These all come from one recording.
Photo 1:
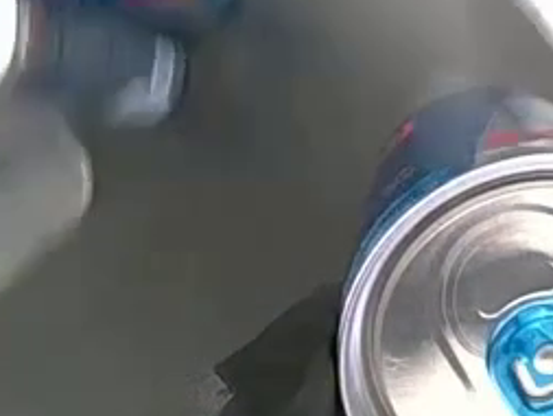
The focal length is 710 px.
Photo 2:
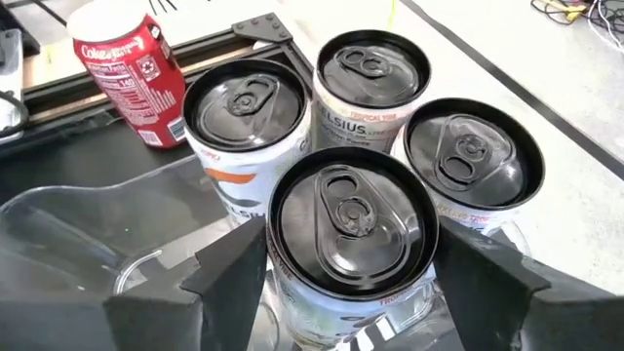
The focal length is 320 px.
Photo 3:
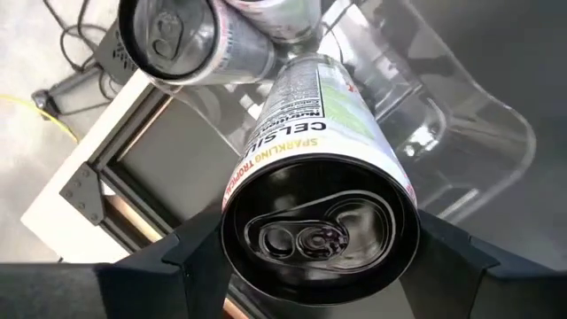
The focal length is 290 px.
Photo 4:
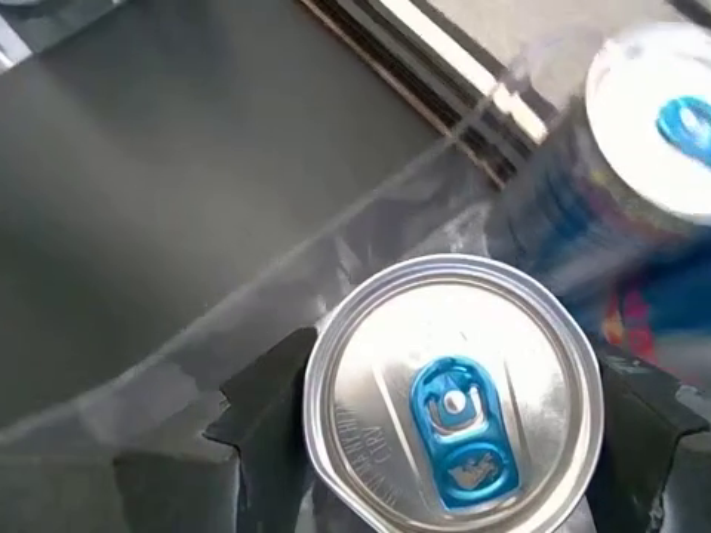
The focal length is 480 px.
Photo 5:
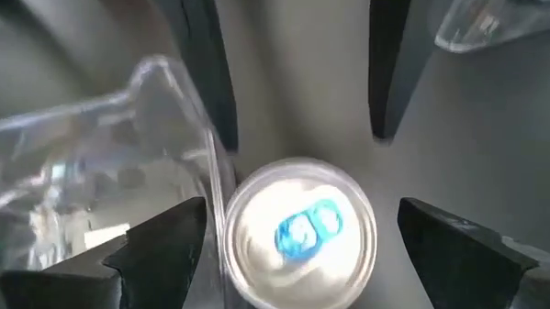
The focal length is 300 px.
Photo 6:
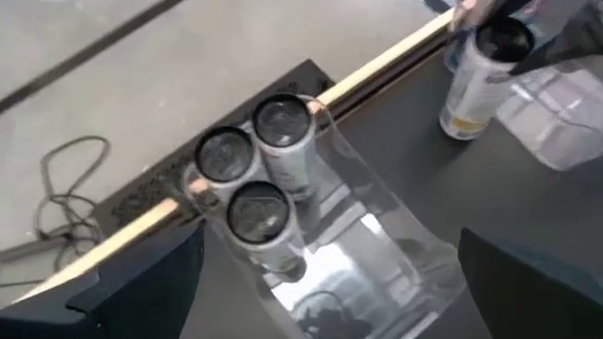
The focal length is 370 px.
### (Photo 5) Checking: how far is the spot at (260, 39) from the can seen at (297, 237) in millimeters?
248 mm.

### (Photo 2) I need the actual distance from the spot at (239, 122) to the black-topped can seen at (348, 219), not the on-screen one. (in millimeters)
67 mm.

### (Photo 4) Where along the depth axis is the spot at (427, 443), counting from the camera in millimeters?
81 mm.

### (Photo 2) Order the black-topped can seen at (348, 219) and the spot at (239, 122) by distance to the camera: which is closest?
The black-topped can seen at (348, 219).

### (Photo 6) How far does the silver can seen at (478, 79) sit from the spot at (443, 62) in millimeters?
185 mm.

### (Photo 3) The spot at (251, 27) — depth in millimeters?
183 mm.

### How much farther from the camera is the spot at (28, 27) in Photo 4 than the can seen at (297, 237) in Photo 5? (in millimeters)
176 mm.

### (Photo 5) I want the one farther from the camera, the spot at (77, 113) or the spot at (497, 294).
The spot at (77, 113).

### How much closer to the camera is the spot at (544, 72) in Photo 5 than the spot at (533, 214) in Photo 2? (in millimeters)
951 mm.

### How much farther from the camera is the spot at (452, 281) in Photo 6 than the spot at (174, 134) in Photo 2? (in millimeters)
112 mm.

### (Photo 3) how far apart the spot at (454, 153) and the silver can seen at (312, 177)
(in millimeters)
282 mm.

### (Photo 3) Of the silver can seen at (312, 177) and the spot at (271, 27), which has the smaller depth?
The silver can seen at (312, 177).

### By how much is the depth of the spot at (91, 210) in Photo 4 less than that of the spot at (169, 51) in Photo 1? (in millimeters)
136 mm.

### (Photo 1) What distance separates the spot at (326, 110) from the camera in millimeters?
369 mm.

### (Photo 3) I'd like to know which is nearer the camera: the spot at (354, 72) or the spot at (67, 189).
The spot at (354, 72).

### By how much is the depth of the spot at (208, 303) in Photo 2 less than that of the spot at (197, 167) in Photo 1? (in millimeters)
327 mm.

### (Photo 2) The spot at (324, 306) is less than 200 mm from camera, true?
Yes.

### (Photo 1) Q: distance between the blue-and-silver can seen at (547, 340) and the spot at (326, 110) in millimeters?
297 mm.

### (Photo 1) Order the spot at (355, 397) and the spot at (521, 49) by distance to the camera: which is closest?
The spot at (355, 397).

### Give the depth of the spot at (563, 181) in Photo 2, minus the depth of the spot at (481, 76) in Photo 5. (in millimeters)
1023 mm.

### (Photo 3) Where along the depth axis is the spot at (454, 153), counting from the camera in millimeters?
300 mm.

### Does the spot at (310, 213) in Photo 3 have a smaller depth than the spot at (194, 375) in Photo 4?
Yes.

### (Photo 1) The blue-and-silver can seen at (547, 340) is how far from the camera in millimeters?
79 mm.

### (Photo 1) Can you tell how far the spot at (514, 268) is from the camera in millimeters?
81 mm.

